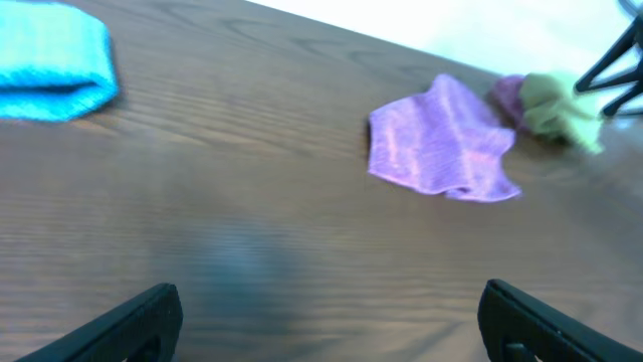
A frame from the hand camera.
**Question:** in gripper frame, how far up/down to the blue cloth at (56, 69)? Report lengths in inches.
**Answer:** 1.6 inches up

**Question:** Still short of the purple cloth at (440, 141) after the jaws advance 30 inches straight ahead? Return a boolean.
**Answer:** false

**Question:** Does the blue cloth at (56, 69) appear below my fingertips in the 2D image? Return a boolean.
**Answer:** false

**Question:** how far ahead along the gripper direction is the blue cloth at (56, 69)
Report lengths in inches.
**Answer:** 7.1 inches

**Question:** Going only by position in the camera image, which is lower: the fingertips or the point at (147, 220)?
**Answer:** the fingertips

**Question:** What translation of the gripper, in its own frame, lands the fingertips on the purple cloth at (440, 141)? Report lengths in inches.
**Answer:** 5.8 inches right; 2.6 inches down; 12.9 inches forward

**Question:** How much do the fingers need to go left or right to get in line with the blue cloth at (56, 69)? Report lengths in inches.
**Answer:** 7.8 inches left

